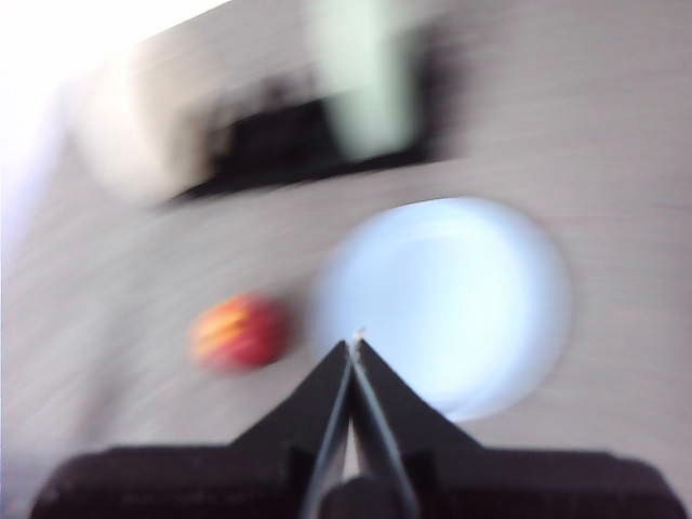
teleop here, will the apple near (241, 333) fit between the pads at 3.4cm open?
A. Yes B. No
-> B.
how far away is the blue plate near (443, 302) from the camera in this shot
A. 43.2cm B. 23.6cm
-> A.
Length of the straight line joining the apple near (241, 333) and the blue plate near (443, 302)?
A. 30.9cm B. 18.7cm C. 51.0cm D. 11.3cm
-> B.
